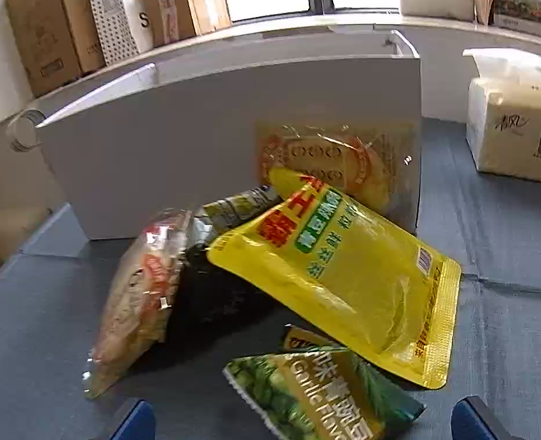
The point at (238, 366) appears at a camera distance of 13.4 cm.
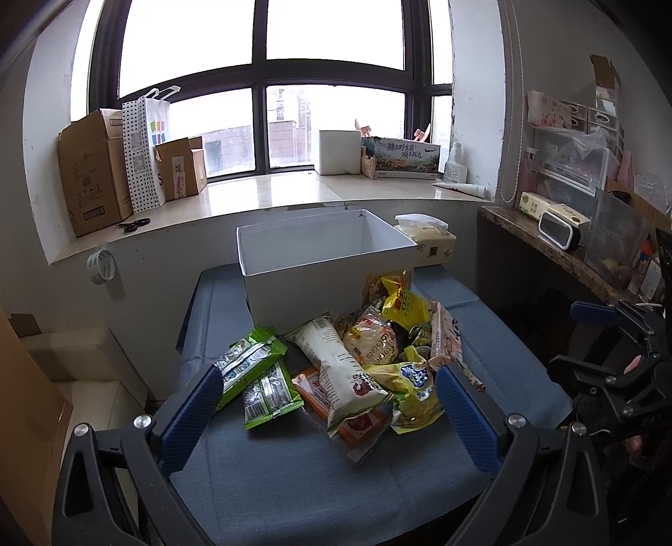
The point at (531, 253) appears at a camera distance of 93.5 cm.
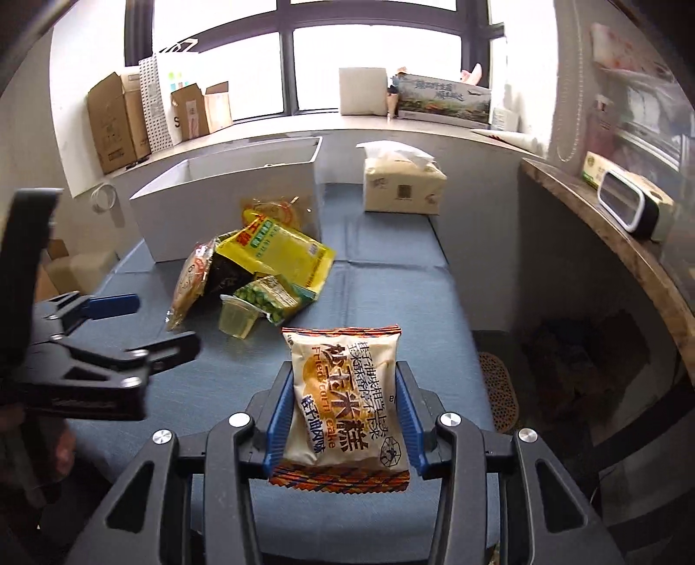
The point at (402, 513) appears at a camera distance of 13.6 cm.
